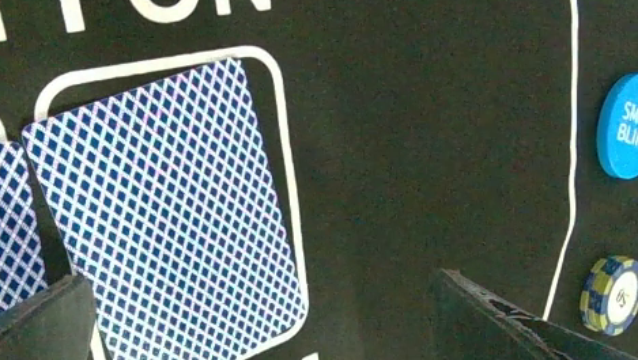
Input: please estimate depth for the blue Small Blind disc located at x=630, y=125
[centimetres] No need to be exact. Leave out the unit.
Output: 29
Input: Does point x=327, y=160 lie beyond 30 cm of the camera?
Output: no
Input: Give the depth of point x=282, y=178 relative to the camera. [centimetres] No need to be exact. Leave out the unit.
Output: 18
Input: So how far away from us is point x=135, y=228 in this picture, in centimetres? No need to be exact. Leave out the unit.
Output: 15
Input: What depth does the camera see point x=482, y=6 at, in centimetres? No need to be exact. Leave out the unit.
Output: 23
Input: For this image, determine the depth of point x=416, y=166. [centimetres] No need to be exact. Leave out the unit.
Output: 22
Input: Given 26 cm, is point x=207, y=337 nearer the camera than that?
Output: yes
